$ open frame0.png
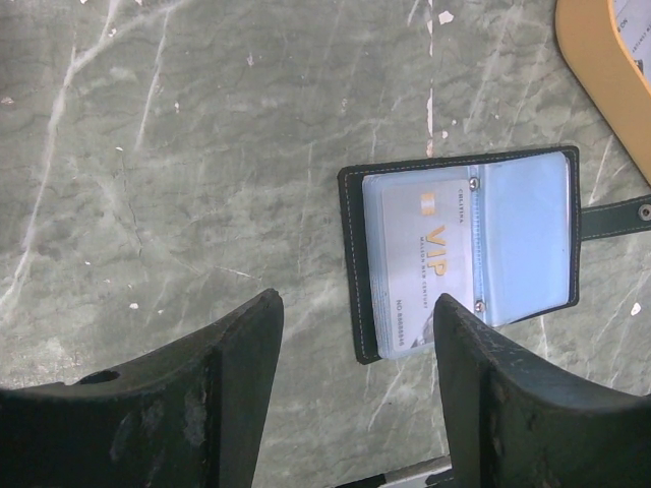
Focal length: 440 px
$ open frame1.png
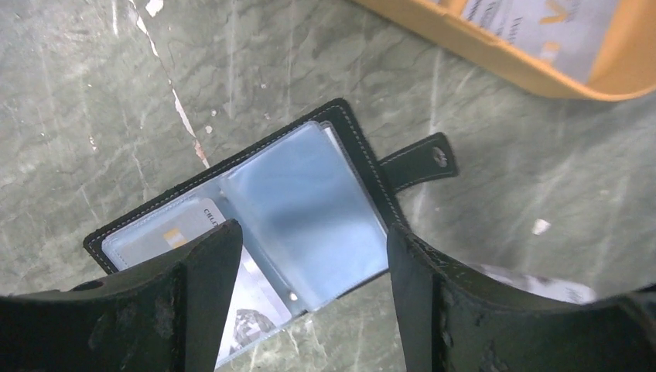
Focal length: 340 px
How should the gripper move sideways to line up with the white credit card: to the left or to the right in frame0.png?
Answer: right
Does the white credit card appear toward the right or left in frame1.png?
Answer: right
